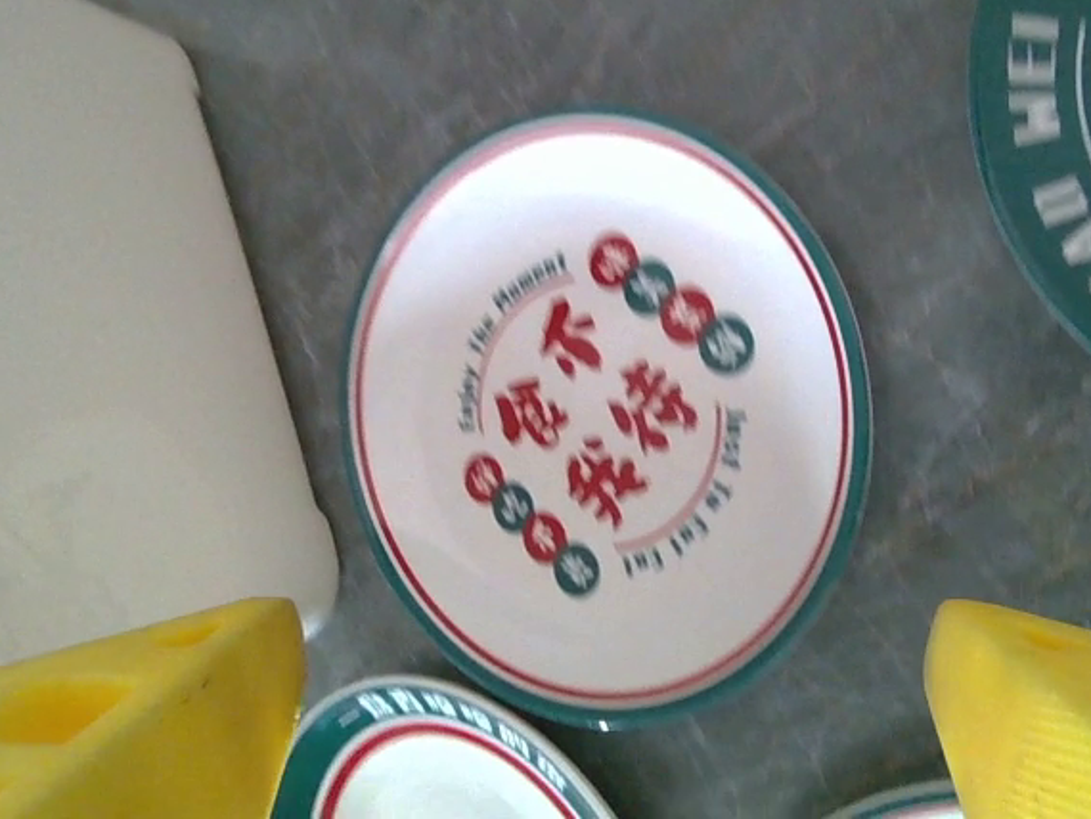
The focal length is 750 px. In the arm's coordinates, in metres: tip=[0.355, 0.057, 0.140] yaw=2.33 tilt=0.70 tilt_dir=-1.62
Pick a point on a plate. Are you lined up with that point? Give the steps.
Plate: at (609, 406)
Going straight down, the gripper lands at: (841, 502)
Offset right in the image ≈ -0.070 m
Offset up in the image ≈ 0.024 m
Image right, in the arm's axes = (cos(yaw), sin(yaw)) = (cos(2.33), sin(2.33)) = (-0.688, 0.725)
Image up, in the arm's axes = (-sin(yaw), cos(yaw)) = (-0.725, -0.688)
Move = offset right × image right + offset up × image up = -0.070 × (-0.688, 0.725) + 0.024 × (-0.725, -0.688) = (0.031, -0.067) m
Target = tip + move = (0.355, 0.057) + (0.031, -0.067) = (0.386, -0.010) m
Length of the move = √(0.031² + (-0.067)²) = 0.074 m
Lined up (within 0.02 m)? 0.074 ≥ 0.02, so no
